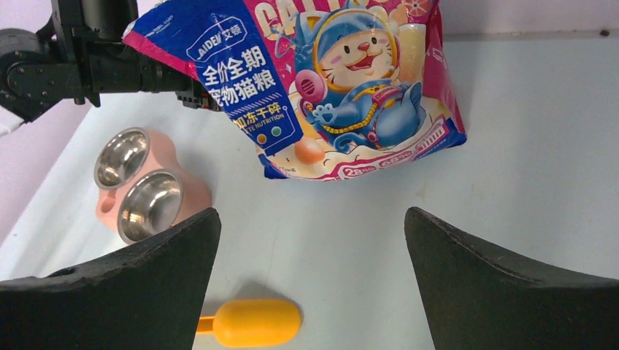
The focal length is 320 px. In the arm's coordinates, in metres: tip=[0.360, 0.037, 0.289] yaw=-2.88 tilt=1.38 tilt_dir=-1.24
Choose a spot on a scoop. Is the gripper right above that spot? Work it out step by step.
Scoop: pixel (250, 324)
Going straight down, the gripper lands at: (392, 290)
Offset right in the image: about -0.176 m
Offset up in the image: about -0.037 m
Image right, in the arm's axes = (cos(yaw), sin(yaw)) = (cos(-2.88), sin(-2.88)) = (-0.966, -0.259)
Image up, in the arm's axes = (-sin(yaw), cos(yaw)) = (0.259, -0.966)
Move = offset right * image right + offset up * image up = -0.176 * (-0.966, -0.259) + (-0.037) * (0.259, -0.966) = (0.160, 0.081) m
Target = tip + move = (0.360, 0.037) + (0.160, 0.081) = (0.520, 0.118) m
Distance to move = sqrt(0.160^2 + 0.081^2) = 0.179 m
Lined up (within 0.02 m)? 0.179 >= 0.02, so no
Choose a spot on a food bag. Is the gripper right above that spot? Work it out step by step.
Food bag: pixel (321, 71)
Going straight down, the gripper lands at: (392, 290)
Offset right in the image: about -0.018 m
Offset up in the image: about 0.173 m
Image right, in the arm's axes = (cos(yaw), sin(yaw)) = (cos(-2.88), sin(-2.88)) = (-0.966, -0.259)
Image up, in the arm's axes = (-sin(yaw), cos(yaw)) = (0.259, -0.966)
Move = offset right * image right + offset up * image up = -0.018 * (-0.966, -0.259) + 0.173 * (0.259, -0.966) = (0.062, -0.162) m
Target = tip + move = (0.360, 0.037) + (0.062, -0.162) = (0.422, -0.125) m
Distance to move = sqrt(0.062^2 + (-0.162)^2) = 0.173 m
Lined up (within 0.02 m)? 0.173 >= 0.02, so no
